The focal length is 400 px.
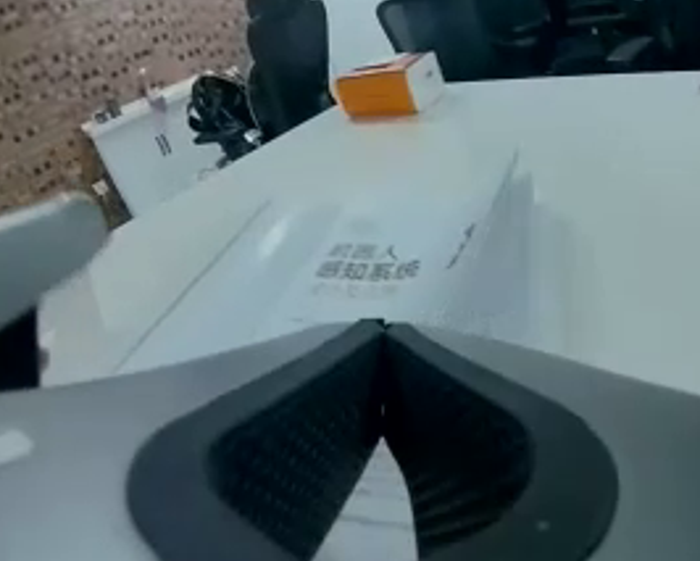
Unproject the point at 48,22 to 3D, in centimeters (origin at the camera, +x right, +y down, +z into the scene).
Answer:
(-197.3, -140.9, 182.2)

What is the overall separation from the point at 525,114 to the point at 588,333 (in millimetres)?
310

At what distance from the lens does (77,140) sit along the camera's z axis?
224.3 cm

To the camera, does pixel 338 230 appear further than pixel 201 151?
No

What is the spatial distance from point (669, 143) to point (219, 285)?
0.401m

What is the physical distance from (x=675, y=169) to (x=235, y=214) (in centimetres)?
43.9

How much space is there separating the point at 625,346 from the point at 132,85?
2.976m

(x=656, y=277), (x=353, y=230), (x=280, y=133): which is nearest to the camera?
(x=656, y=277)

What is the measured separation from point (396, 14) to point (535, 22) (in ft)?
2.410

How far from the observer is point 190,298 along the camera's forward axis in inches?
13.63

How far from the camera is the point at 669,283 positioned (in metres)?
0.185

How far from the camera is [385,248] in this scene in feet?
1.004

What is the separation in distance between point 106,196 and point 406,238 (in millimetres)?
2805

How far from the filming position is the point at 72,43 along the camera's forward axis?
6.447 ft

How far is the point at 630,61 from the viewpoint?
726mm

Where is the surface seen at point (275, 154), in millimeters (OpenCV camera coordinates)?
(-120, -189, 592)

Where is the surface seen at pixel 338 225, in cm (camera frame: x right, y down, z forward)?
(-1.1, -4.9, 35.9)

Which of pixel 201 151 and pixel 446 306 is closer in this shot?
pixel 446 306

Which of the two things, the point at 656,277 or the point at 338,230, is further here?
the point at 338,230

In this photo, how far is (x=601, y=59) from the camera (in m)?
1.189

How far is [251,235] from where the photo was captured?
0.400 metres

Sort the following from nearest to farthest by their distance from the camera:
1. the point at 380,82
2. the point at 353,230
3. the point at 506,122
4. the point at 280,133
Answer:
the point at 353,230, the point at 506,122, the point at 380,82, the point at 280,133

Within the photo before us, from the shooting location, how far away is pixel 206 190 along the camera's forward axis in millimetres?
560
